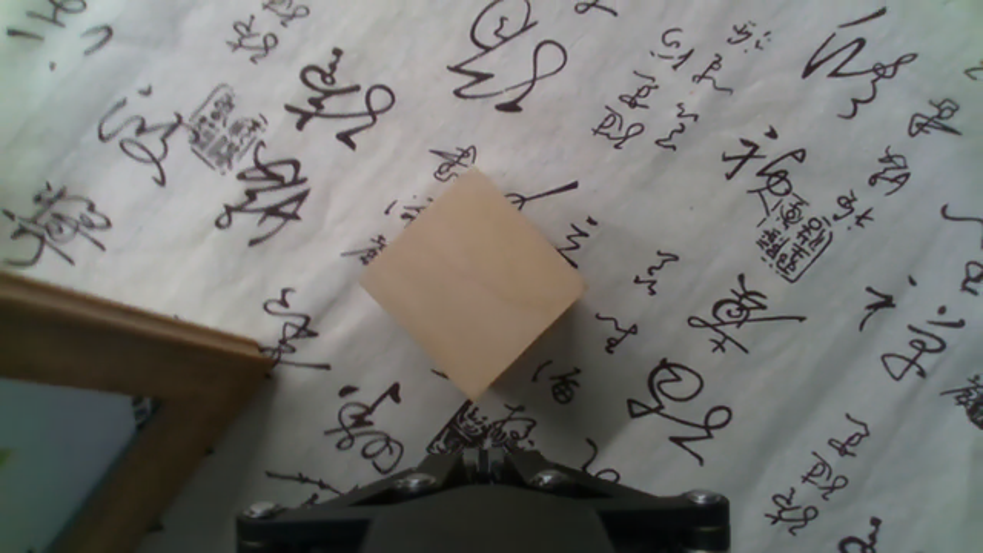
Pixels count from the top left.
| the wooden block seen at <472, 284> est. width (cm) | 6.0 |
| closest to lens, the wooden block seen at <472, 284> or the patterned cloth seen at <799, 139> | wooden block |
